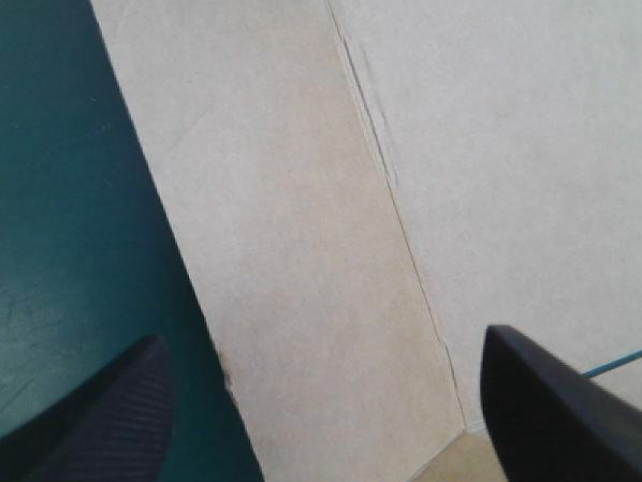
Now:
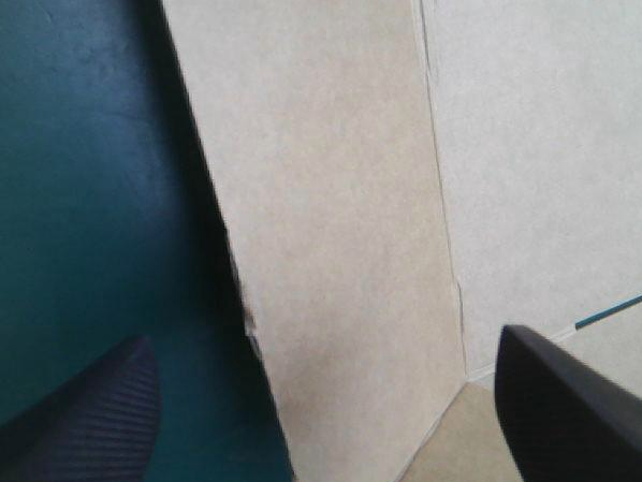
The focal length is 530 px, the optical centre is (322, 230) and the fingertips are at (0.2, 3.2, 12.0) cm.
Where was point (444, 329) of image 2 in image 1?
[430, 383]
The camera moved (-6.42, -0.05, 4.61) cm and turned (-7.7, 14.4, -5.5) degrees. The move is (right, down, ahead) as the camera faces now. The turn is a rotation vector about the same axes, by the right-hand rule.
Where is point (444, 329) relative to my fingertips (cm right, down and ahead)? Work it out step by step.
Same point in image 1: (430, 383)
Lens distortion: small
Corrected for the turn = (430, 383) rotated by (7.7, -14.4, 5.5) degrees = (283, 309)
Parallax in x = 283 - 444 = -161 px
Pixels from centre = 283 - 322 = -39 px
Depth = (focal length * move right - pixels from centre * move ahead) / parallax = (530 * (-6.42) - (-39) * 4.61) / (-161) = (-3402.6 - (-179.79)) / (-161) = -3222.81 / (-161) = 20.0 cm
Right of the camera = (x - centre x) * depth / focal length = (444 - 322) * 20.0 / 530 = 4.6 cm
Down from the camera = (y - centre y) * depth / focal length = (329 - 230) * 20.0 / 530 = 3.7 cm
Offset = (right, down, depth) - fingertips = (4.6, 3.7, 20.0) - (0.2, 3.2, 12.0) = (4.4, 0.5, 8.0) cm
Between the fingers? no
